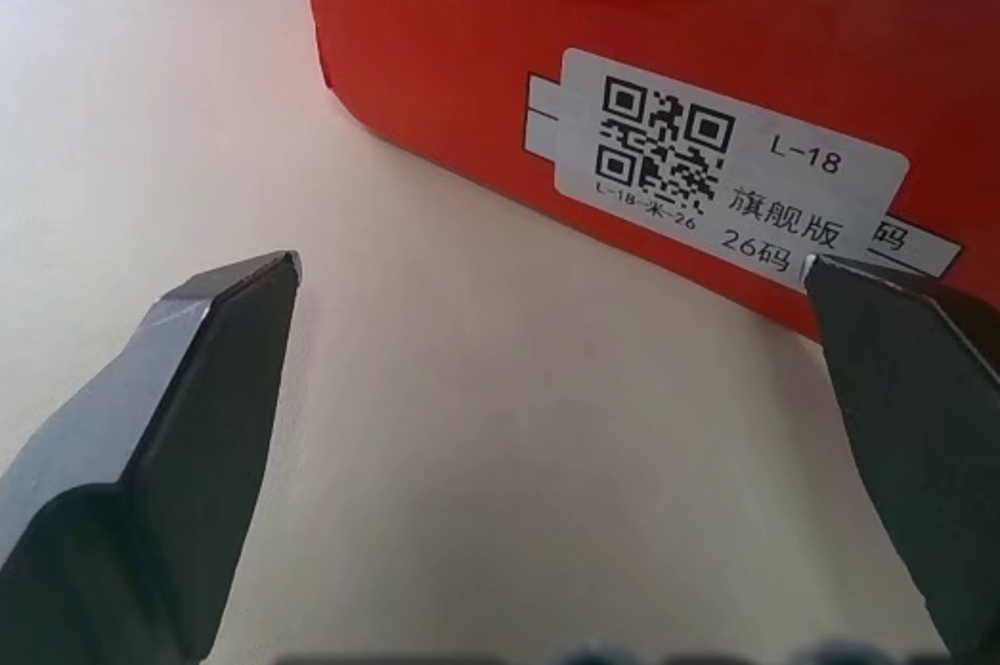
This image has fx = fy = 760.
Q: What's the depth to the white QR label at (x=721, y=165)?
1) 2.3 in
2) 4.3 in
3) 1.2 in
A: 2
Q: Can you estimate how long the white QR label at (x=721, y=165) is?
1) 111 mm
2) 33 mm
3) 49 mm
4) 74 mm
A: 3
